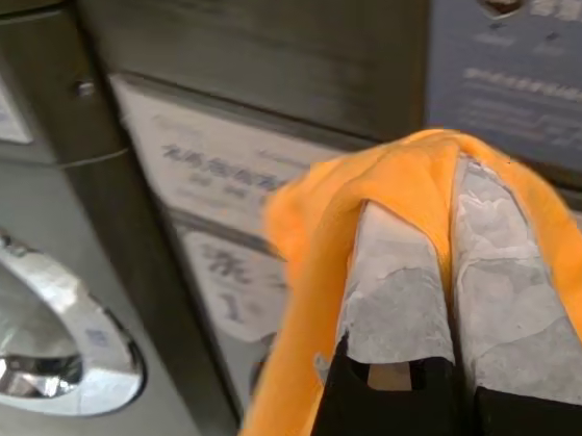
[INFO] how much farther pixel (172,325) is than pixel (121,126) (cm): 20.8
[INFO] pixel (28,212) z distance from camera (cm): 62.5
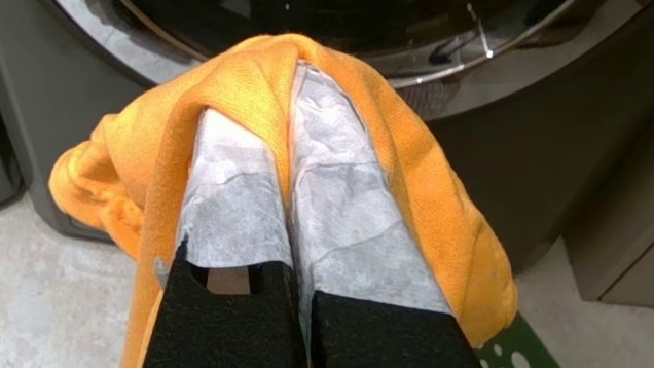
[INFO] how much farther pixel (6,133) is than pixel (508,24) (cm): 22.5
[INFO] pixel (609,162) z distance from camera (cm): 76.5
